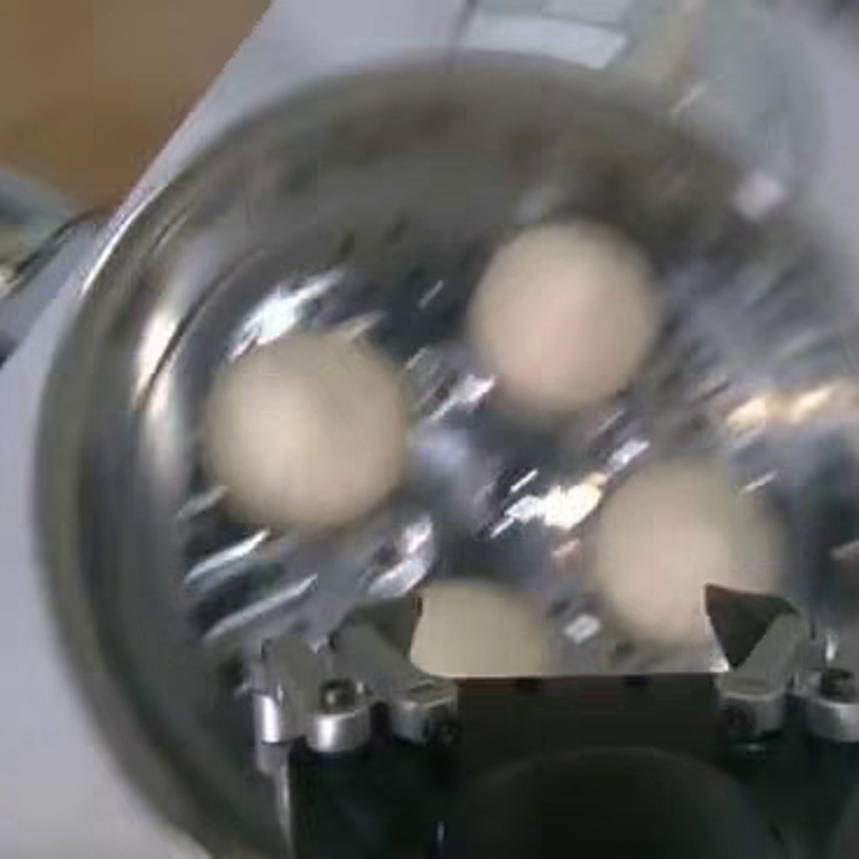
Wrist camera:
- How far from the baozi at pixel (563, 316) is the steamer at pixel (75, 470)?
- 17.9 cm
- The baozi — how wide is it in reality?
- 7.7 cm
